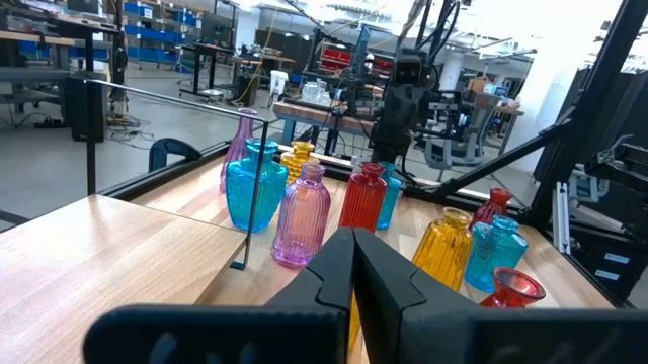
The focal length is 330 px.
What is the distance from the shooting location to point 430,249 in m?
0.39

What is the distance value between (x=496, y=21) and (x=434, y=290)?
192.46 inches

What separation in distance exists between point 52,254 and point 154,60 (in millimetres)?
5101

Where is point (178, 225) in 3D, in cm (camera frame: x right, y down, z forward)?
(-16.4, 4.6, 36.5)

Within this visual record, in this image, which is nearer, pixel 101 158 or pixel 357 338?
pixel 357 338

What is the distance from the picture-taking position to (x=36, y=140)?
280.7cm

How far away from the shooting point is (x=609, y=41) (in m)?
0.60

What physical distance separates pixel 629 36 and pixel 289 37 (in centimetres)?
406.3

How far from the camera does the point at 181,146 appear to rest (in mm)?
641

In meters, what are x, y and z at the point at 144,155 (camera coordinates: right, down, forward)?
(-1.687, -0.273, 3.027)

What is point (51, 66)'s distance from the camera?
3.13 metres

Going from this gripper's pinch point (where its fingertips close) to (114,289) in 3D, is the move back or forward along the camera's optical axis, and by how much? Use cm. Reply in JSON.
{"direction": "forward", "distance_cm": 15.0}

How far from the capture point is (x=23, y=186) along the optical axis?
81.97 inches

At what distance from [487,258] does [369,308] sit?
1.378ft

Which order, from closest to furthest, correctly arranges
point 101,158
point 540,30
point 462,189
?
1. point 462,189
2. point 101,158
3. point 540,30

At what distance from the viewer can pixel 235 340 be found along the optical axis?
35mm

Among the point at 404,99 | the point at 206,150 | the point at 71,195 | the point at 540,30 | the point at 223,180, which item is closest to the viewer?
the point at 404,99

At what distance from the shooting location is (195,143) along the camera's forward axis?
3.54 meters

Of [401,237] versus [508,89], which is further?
[508,89]

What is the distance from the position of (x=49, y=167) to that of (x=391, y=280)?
310.9 centimetres

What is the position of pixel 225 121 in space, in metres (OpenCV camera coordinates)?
(-1.454, -0.907, 4.731)

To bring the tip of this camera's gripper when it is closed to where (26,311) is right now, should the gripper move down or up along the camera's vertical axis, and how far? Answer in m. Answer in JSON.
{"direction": "down", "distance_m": 0.070}

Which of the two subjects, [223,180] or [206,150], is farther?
[206,150]

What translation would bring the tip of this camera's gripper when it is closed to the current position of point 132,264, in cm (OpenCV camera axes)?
(-18.4, 5.3, 18.2)

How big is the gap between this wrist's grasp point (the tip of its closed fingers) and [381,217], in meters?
0.45

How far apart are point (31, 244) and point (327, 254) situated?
1.104ft

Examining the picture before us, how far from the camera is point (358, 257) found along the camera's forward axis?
0.09 meters
